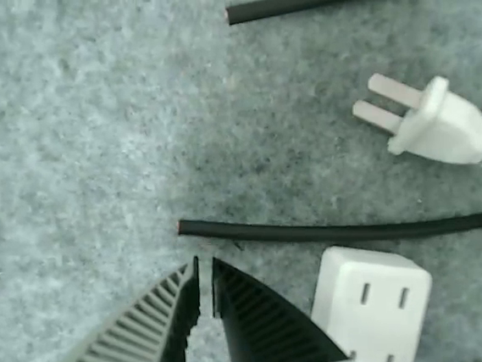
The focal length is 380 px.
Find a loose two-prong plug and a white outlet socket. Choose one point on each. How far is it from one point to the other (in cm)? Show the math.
Loose two-prong plug: pixel (437, 127), depth: about 10.5 cm
White outlet socket: pixel (373, 309), depth: about 11.6 cm
Offset across the image: about 5.4 cm
Depth offset = 11.6 - 10.5 = 1.1 cm
Total distance = sqrt(offset across the image^2 + depth offset^2) = sqrt(5.4^2 + 1.1^2) = 5.5 cm
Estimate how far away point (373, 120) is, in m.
0.119
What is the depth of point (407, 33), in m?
0.119
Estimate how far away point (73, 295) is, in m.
0.133
